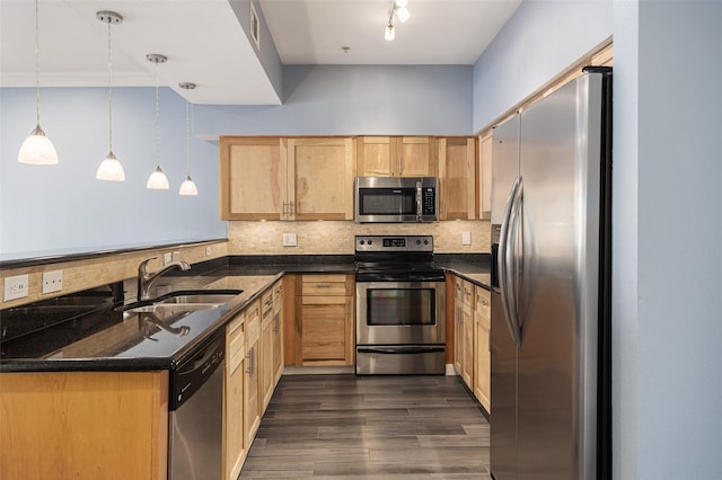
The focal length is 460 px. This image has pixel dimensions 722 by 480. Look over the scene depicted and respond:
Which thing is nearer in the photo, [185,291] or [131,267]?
[131,267]

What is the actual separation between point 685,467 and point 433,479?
1278 millimetres

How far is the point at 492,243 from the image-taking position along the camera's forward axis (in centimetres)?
229

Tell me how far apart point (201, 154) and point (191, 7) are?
97.4 inches

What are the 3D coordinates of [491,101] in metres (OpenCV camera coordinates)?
(1.07, -1.13, 3.79)

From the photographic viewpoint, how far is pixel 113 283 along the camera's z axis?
218 cm

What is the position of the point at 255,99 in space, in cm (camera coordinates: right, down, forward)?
(-92, -123, 404)

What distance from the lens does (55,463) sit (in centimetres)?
132

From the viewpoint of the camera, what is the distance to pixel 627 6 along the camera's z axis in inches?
55.7

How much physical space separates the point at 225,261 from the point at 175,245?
143 centimetres

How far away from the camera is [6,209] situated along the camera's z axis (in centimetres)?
452

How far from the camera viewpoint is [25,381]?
4.33 feet

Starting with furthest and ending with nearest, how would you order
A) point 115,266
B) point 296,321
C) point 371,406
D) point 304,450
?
point 296,321, point 371,406, point 304,450, point 115,266

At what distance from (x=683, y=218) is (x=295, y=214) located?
3296 mm

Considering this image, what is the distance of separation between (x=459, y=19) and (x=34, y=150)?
279 centimetres

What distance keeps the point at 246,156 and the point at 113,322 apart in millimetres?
2644

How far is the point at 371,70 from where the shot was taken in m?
4.30

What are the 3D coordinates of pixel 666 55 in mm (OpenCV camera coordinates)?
(902, -545, 1368)

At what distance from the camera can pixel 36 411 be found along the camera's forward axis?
1.32 meters

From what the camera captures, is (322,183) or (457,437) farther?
(322,183)

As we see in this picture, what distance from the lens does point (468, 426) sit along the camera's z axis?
9.87 ft

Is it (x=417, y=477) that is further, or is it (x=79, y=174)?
(x=79, y=174)

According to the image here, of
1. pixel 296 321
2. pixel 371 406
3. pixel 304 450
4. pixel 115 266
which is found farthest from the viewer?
pixel 296 321
